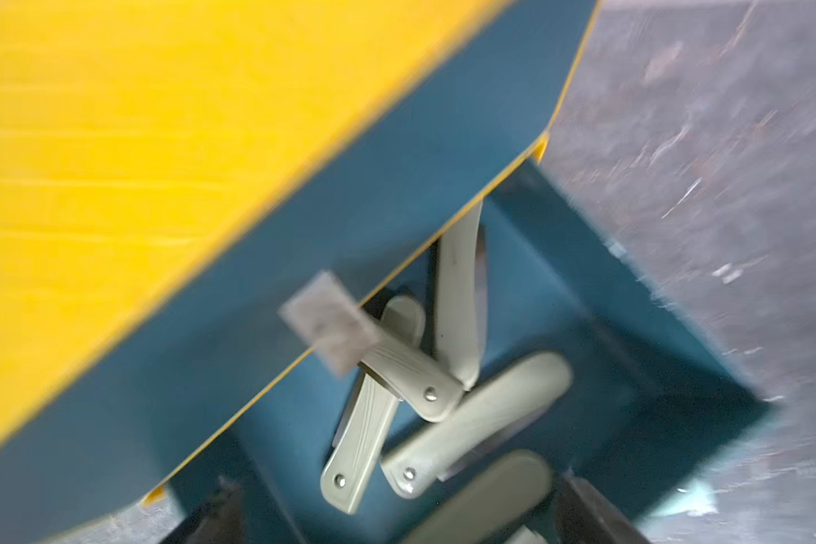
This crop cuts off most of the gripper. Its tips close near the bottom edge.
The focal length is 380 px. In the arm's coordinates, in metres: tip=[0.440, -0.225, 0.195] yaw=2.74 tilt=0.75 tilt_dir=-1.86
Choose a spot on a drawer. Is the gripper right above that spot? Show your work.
Drawer: pixel (653, 405)
Going straight down, the gripper lands at: (421, 463)
Error right in the image ≈ 0.106 m
Error up in the image ≈ 0.023 m
Image right, in the arm's axes = (cos(yaw), sin(yaw)) = (cos(2.74), sin(2.74)) = (-0.920, 0.391)
Image up, in the arm's axes = (-sin(yaw), cos(yaw)) = (-0.391, -0.920)
Move = error right × image right + error up × image up = 0.106 × (-0.920, 0.391) + 0.023 × (-0.391, -0.920) = (-0.107, 0.020) m
New position = tip + move = (0.440, -0.225) + (-0.107, 0.020) = (0.333, -0.205) m
Distance to move = √((-0.107)² + 0.020²) = 0.109 m
Lined up (within 0.02 m)? 0.109 ≥ 0.02, so no
